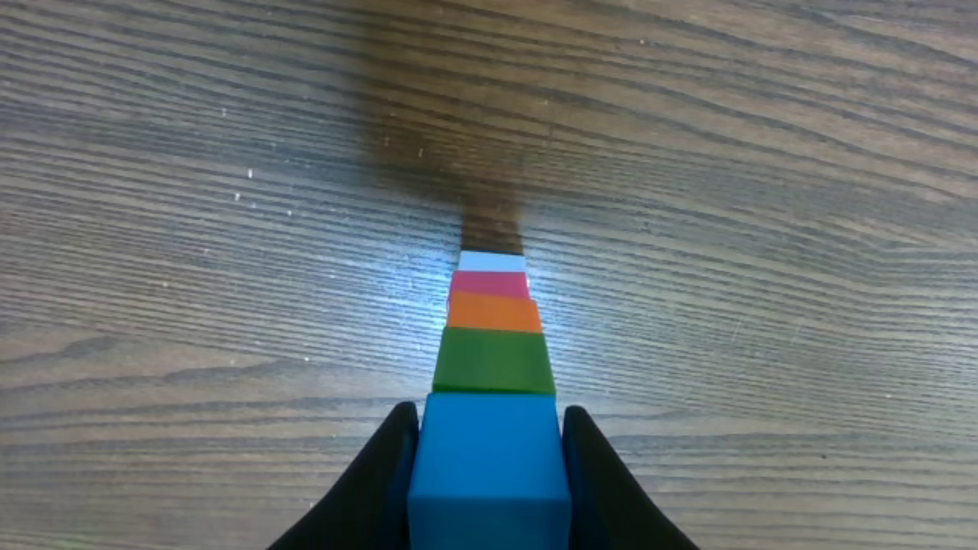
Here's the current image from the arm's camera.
For a straight-on approach to the green cube at (491, 359), what lateral and vertical repositioning does the gripper need first?
right: 0.0 cm, up: 0.8 cm
how far ahead of the gripper tips is the green cube at (491, 359) along its axis
1.4 cm
Give me the fingertip distance to the blue cube at (486, 495).
2.9 cm
